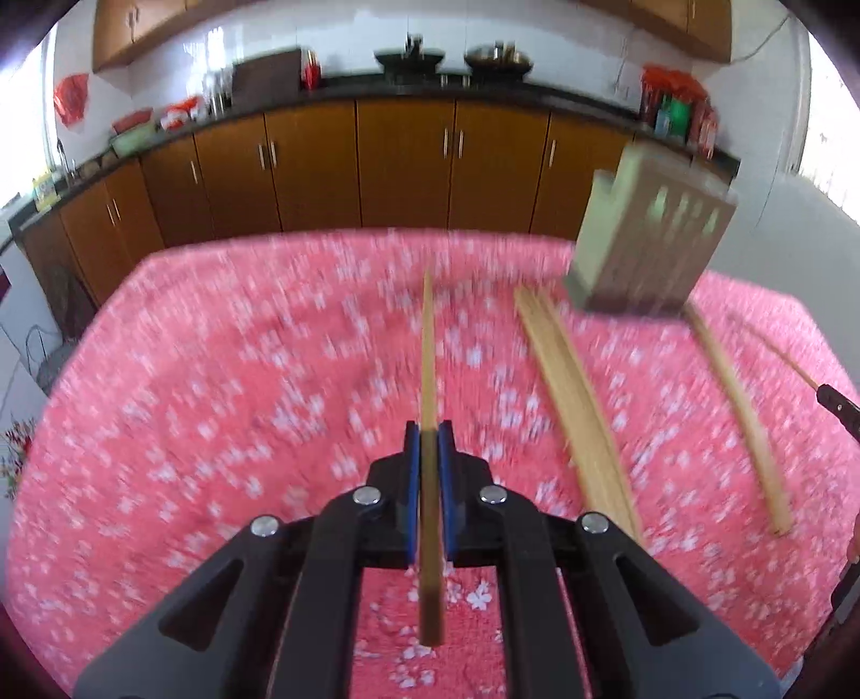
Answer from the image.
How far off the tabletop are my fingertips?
40mm

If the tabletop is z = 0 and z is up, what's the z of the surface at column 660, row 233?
85mm

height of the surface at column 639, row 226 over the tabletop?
86mm

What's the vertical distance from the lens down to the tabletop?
159mm

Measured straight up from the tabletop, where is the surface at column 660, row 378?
0mm

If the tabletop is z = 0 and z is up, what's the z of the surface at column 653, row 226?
89mm

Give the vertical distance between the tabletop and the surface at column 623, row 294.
22mm

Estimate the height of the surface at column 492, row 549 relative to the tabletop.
87mm

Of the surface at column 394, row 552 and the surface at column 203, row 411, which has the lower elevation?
the surface at column 203, row 411

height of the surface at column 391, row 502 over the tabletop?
81mm

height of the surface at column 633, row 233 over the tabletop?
80mm

